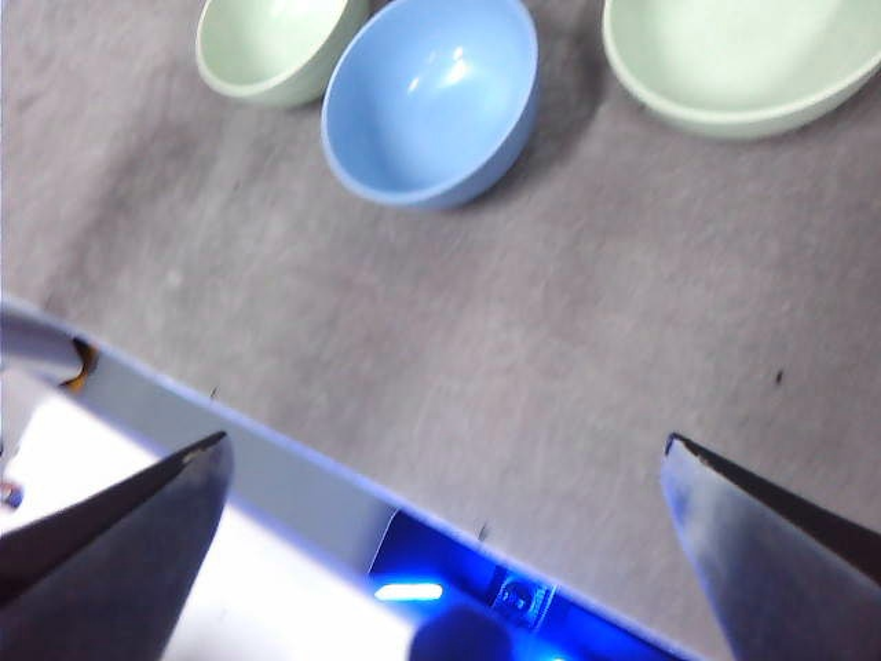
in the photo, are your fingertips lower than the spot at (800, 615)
no
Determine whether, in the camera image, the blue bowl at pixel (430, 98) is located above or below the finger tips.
above
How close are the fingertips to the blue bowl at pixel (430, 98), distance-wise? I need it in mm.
343 mm
